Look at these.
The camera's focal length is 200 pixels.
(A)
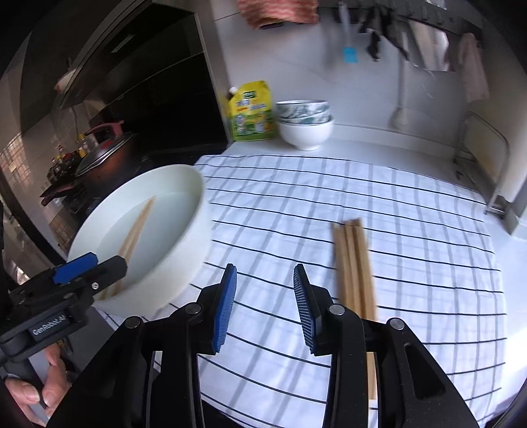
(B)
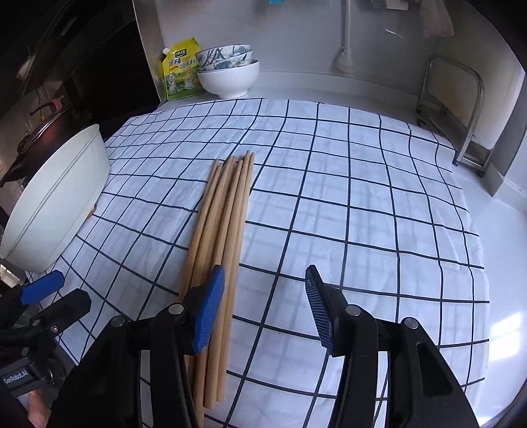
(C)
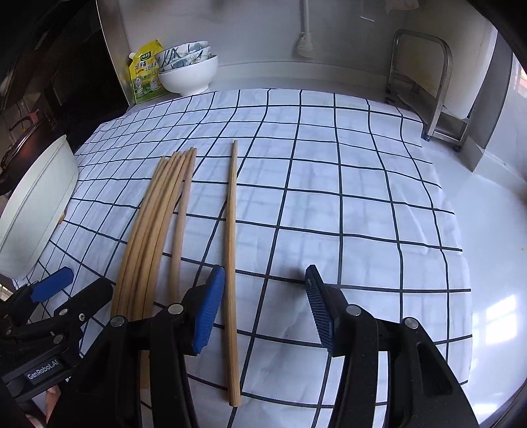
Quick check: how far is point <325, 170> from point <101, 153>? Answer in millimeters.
383 millimeters.
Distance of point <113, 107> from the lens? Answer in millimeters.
399 millimeters.
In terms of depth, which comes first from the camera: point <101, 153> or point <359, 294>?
Point <359, 294>.
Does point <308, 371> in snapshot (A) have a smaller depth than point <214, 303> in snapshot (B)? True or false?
False.
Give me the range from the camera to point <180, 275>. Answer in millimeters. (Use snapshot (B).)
149 millimeters.
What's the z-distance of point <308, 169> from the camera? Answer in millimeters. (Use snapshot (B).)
208 millimeters.
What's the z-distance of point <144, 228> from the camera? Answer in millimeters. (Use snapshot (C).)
153 millimeters.
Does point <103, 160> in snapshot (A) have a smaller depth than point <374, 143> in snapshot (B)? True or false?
False.
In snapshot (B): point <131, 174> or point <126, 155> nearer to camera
Point <131, 174>.
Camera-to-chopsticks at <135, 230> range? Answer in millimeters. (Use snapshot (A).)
318 millimeters.
